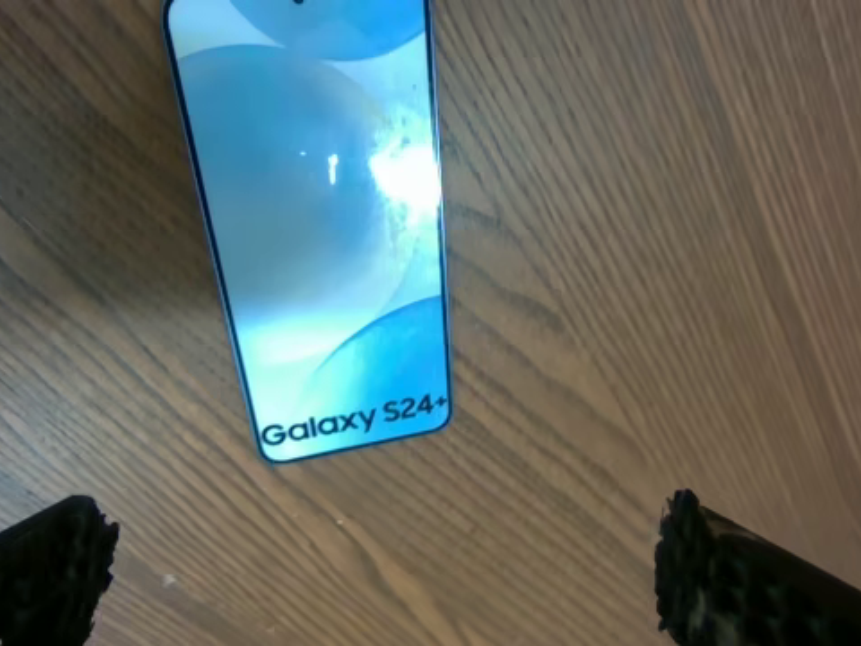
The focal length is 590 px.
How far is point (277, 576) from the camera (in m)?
0.250
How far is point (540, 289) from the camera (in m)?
0.224
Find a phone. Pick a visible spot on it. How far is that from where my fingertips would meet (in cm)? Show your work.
Where the fingertips would meet: pixel (385, 530), depth ≈ 9.5 cm
Phone: pixel (304, 72), depth ≈ 16.8 cm
Ahead = object depth − fingertip depth = 16.8 − 9.5 = 7.3 cm
Right of the fingertips ≈ -2.4 cm
Down from the fingertips ≈ -10.6 cm
Total distance = √(ahead² + right² + down²) = √(7.3² + (-2.4)² + (-10.6)²) = 13.1 cm
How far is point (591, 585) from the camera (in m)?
0.301
